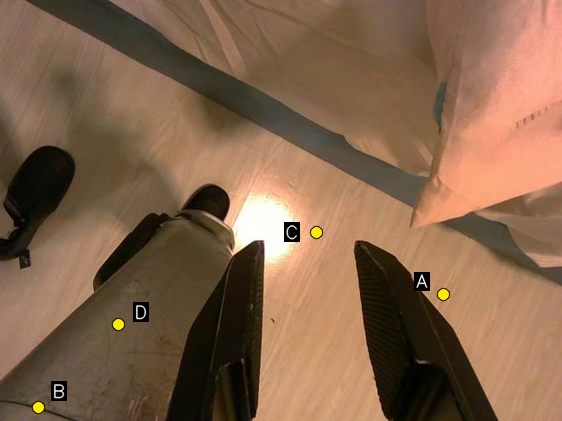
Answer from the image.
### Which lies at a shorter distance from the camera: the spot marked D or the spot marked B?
The spot marked B

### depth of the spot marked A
728 millimeters

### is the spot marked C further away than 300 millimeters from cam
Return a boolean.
True

